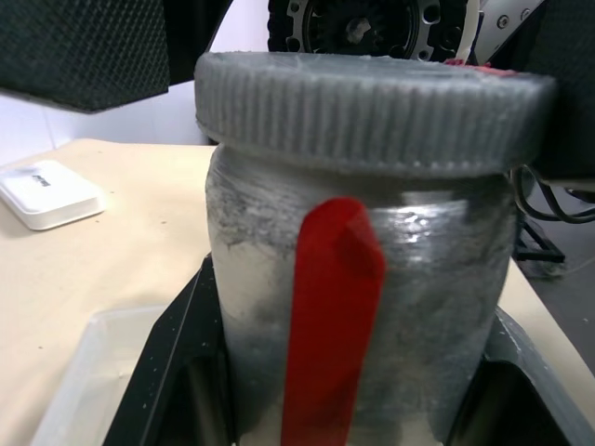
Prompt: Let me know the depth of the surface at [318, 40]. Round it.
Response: 0.12 metres

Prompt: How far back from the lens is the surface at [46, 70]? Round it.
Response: 0.06 metres

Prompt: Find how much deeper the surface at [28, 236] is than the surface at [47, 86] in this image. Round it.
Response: 0.35 metres

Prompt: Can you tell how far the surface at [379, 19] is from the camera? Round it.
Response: 0.12 metres

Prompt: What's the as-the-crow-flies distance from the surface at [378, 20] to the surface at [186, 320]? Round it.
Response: 0.11 metres

